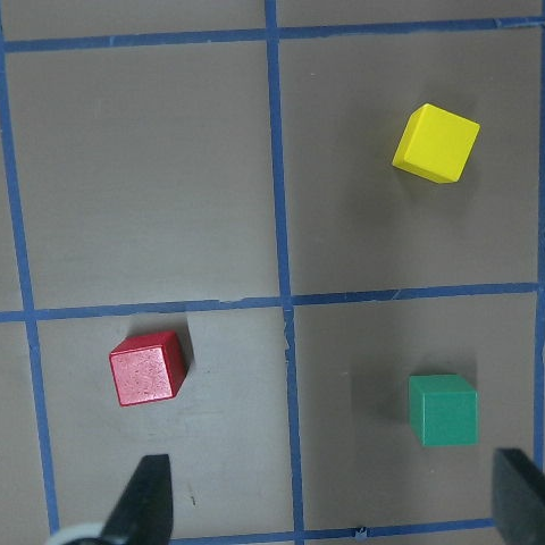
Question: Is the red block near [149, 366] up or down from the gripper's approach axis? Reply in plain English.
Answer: It's down in the gripper's frame.

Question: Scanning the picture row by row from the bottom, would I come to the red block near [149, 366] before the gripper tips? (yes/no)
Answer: No.

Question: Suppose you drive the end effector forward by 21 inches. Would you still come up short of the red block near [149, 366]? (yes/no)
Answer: no

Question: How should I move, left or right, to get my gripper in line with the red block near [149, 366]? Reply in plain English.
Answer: The answer is left.

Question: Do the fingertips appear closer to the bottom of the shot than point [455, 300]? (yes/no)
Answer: Yes.

